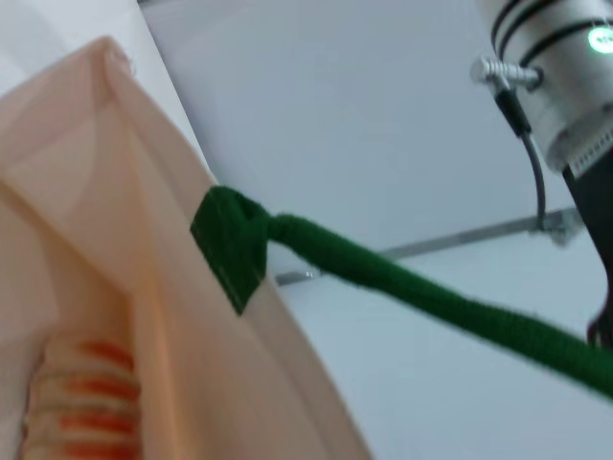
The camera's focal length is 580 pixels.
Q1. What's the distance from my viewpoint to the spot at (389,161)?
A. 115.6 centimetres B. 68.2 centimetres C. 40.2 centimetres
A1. B. 68.2 centimetres

